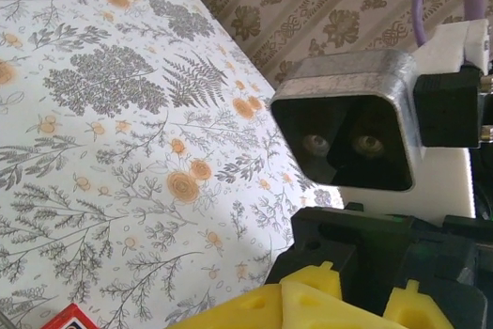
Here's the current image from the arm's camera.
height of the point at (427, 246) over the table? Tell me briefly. Its height is 25.2 cm.
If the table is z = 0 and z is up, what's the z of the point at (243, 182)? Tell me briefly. It's 0.0 cm up.
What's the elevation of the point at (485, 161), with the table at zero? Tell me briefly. It's 27.3 cm up.
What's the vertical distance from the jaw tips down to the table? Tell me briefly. I'd estimate 23.0 cm.
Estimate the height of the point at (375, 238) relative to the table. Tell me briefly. It's 23.5 cm up.
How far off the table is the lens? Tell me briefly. It's 29.7 cm up.
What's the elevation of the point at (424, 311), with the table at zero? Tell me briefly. It's 24.8 cm up.
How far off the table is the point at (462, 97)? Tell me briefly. Its height is 28.8 cm.
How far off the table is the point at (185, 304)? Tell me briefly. It's 0.0 cm up.
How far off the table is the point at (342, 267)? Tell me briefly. It's 22.6 cm up.
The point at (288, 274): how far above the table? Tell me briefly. Its height is 21.1 cm.
